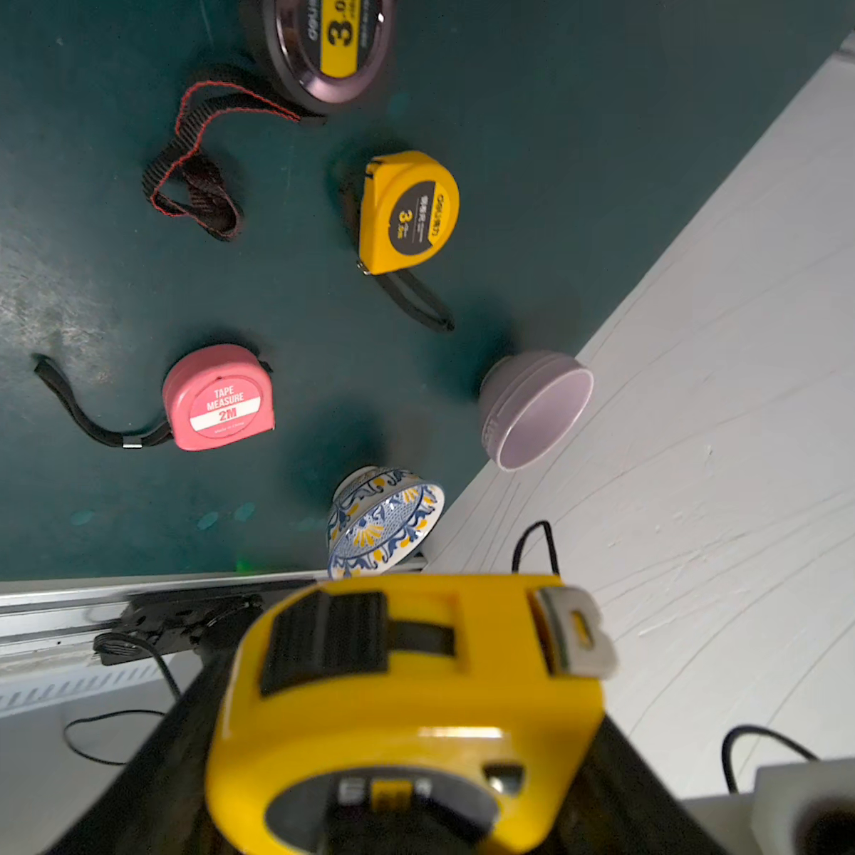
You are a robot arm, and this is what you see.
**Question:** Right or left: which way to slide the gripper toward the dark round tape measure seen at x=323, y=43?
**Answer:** Left

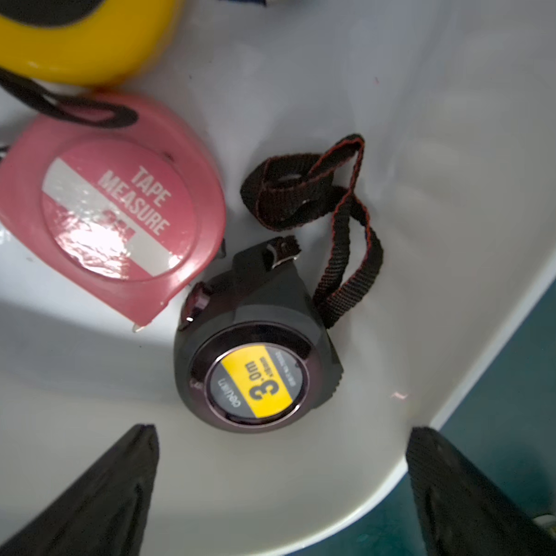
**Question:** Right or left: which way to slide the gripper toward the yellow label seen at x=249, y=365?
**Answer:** Left

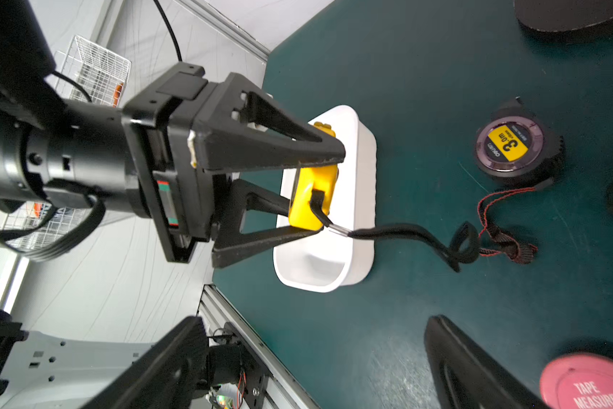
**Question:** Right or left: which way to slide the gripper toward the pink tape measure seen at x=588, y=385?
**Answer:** Right

